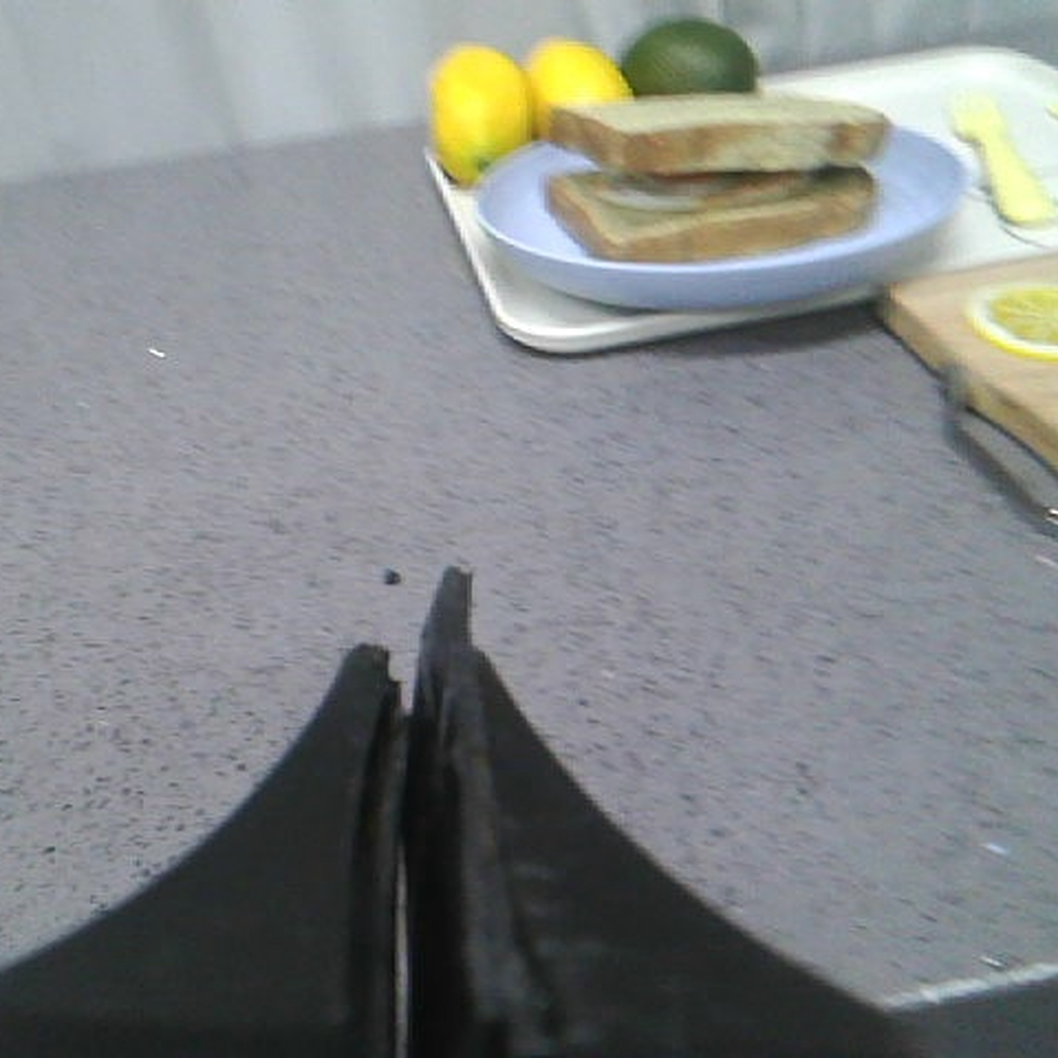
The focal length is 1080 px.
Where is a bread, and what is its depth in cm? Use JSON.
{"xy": [653, 133], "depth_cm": 46.1}
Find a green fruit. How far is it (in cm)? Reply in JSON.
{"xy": [682, 56], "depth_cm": 62.2}
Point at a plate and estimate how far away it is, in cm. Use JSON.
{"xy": [922, 177], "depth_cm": 51.6}
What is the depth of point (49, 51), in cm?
69.7
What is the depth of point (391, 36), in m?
0.724
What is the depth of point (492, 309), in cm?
49.9
